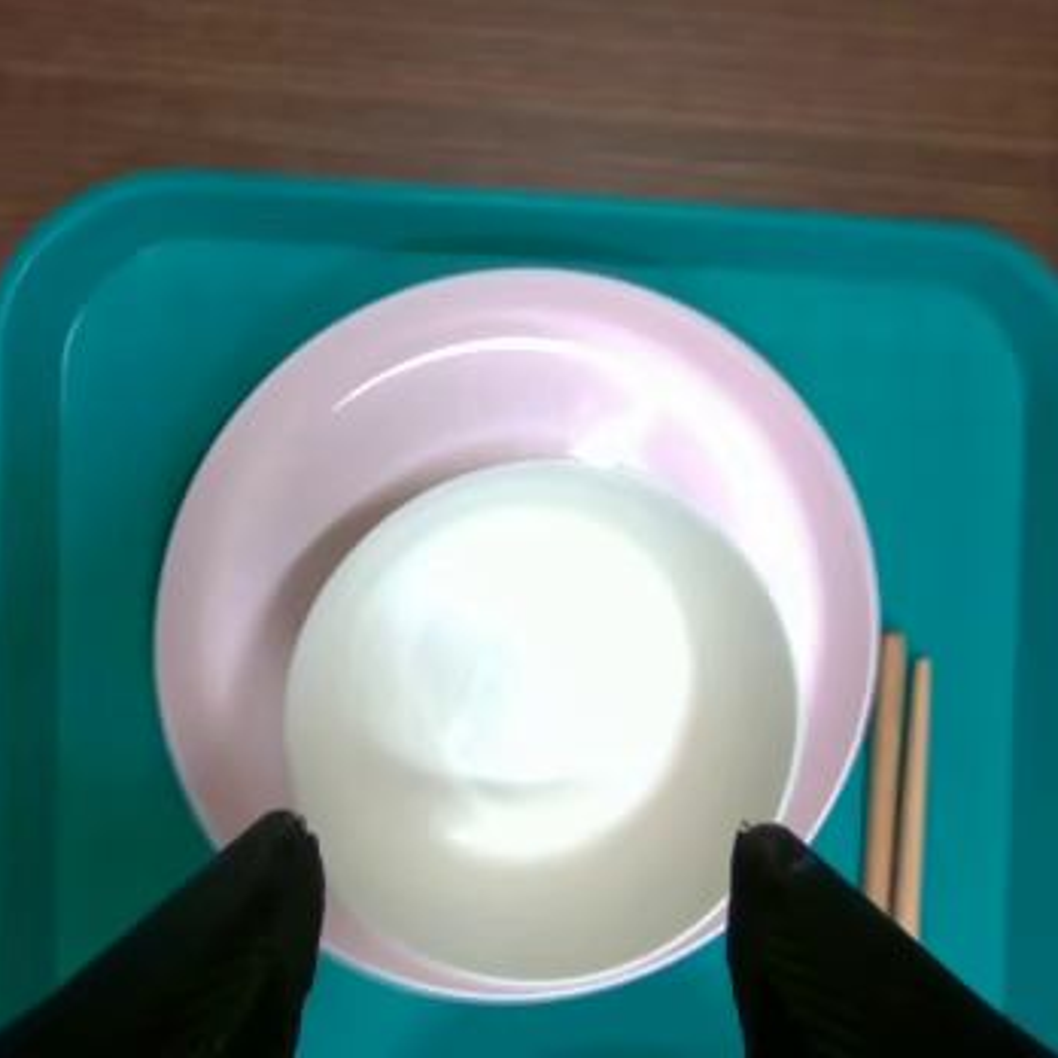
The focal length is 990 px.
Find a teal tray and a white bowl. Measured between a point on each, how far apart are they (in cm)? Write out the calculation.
Teal tray: pixel (193, 269), depth ~ 25.5 cm
White bowl: pixel (542, 712), depth ~ 26.8 cm
Gap across the image ~ 14.8 cm
Depth gap = 26.8 - 25.5 = 1.3 cm
Straight-line distance = sqrt(gap across the image**2 + depth gap**2) = sqrt(14.8**2 + 1.3**2) = 14.9 cm
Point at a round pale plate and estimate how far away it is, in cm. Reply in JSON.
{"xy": [503, 369], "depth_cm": 25.9}
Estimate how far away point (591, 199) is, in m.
0.26
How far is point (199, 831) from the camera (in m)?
0.26
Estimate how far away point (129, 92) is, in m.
0.25
